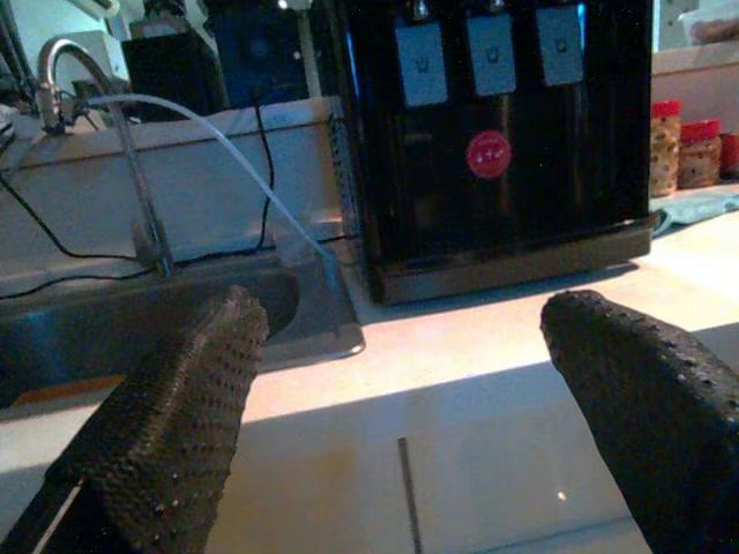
Q: What's the 3D distance the spot at pixel column 157, row 358 to the spot at pixel column 361, row 365? Answer in inches. Tell me briefly.
A: Best guess: 11.3 inches.
Q: What distance is the spot at pixel column 361, row 365 from the camera at? Answer in inches. Tell me briefly.
A: Close to 14.0 inches.
Q: Does the spot at pixel column 393, row 521 lie beyond 20 inches of the camera? Answer yes or no.
A: no
Q: How far does the spot at pixel column 428, row 523 lie from the point of view of this shot? Answer in inches. Tell me briefly.
A: Close to 14.2 inches.
Q: What's the distance to the spot at pixel column 701, row 414 from the camera position? Answer in inches. Tell me briefly.
A: Estimated at 2.4 inches.
Q: Estimate the distance between the camera and the spot at pixel column 412, row 94. Answer in inches. Tell me briefly.
A: Roughly 16.3 inches.
